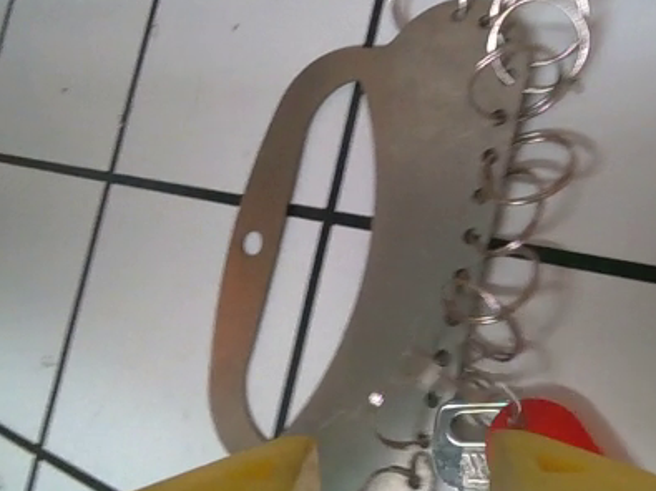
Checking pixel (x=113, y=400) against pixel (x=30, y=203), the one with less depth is pixel (x=113, y=400).
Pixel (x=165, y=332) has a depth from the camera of 216 mm.
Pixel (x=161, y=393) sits 213 mm from the camera.
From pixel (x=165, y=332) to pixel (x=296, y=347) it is 53 mm.
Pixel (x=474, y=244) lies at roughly 160 mm from the camera.
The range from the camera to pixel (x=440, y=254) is 165 mm.
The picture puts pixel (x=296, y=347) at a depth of 186 mm.
